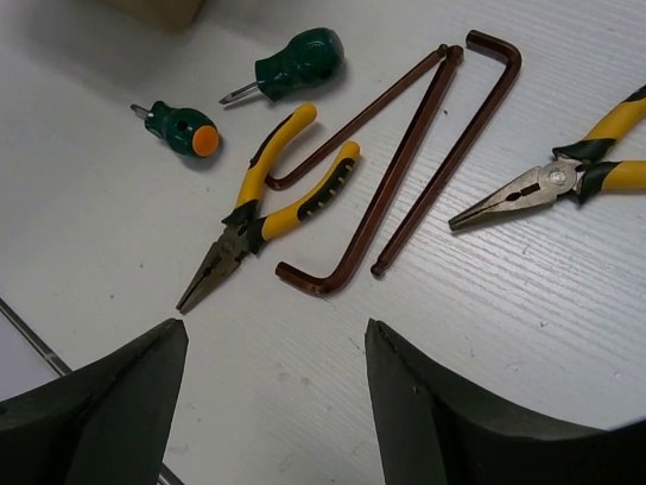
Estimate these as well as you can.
<question>If we want the gripper closer to the green-handled screwdriver @ (311, 58), do we nudge it right or left?</question>
<answer>right</answer>
<question>Where is the green-handled screwdriver @ (311, 58) vertically in the frame compared to the pliers @ (248, 231), up or down?</question>
<answer>up</answer>
<question>Answer right or left: which side of the pliers @ (248, 231) is the gripper on in the image?</question>
<answer>right</answer>
